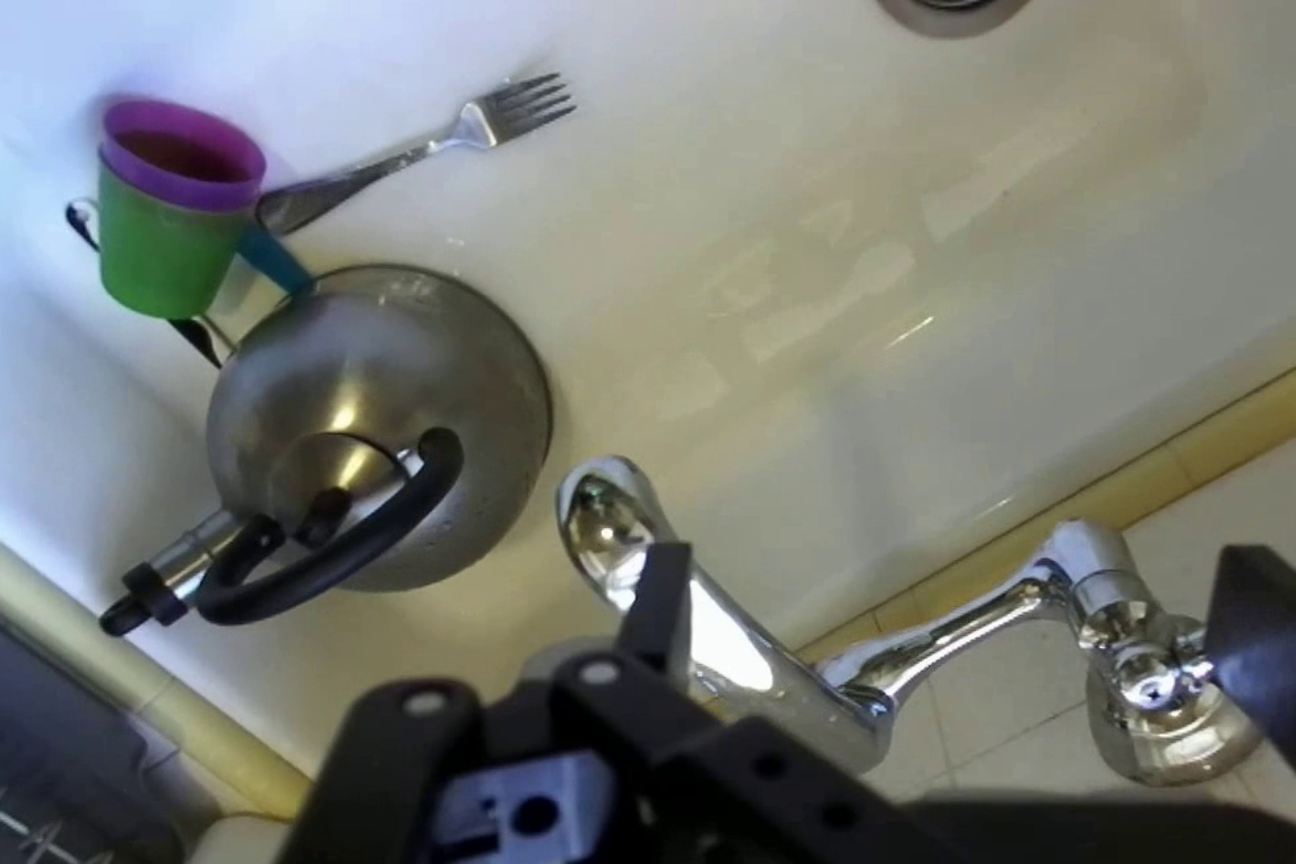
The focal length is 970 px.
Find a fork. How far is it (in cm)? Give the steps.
Pixel: (516, 107)
Edge pixels: (257, 219), (565, 88)
Span in the image = sqrt((565 - 257)**2 + (219 - 88)**2) = 335 px
True span ~ 20.2 cm
Distance from the camera = focal length * true span / span in the image = 970 * 20.2 / 335 = 58.5 cm
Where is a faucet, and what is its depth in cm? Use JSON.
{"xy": [1172, 732], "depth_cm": 37.1}
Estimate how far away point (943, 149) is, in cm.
57.1
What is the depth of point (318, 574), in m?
0.429
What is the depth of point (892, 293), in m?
0.610
